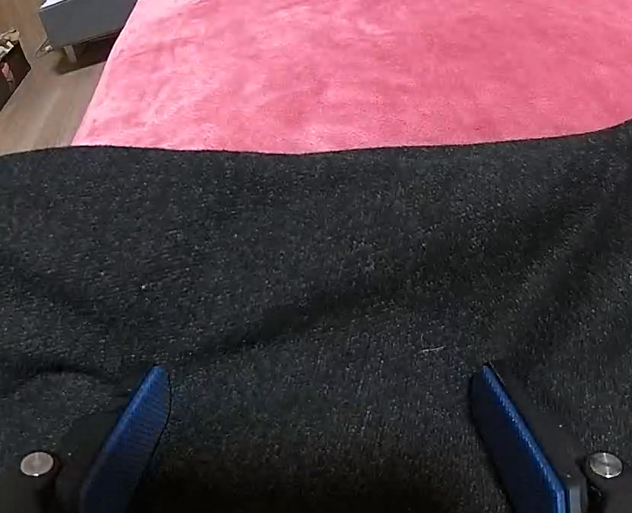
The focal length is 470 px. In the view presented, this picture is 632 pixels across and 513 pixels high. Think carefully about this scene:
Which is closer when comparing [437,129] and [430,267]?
[430,267]

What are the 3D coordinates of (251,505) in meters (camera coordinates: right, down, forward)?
(-0.014, 0.055, 0.092)

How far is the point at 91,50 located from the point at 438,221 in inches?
66.69

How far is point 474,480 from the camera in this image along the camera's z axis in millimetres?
91

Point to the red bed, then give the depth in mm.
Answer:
(399, 15), 246 mm

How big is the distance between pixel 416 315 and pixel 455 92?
0.120 m

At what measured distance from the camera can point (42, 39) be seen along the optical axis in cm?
151.0

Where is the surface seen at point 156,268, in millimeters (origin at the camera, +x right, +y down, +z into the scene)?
(-46, 4, 129)

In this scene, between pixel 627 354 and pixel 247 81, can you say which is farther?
pixel 247 81

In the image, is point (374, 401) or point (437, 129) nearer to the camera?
point (374, 401)

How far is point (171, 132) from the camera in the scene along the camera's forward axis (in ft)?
0.667

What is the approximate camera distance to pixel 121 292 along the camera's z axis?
12.5 centimetres

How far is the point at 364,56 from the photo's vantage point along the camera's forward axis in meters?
0.219

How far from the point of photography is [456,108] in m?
0.184

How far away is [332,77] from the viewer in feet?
0.689

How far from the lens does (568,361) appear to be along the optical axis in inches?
4.11

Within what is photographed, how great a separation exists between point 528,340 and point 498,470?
0.037m

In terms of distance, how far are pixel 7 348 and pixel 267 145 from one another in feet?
0.409
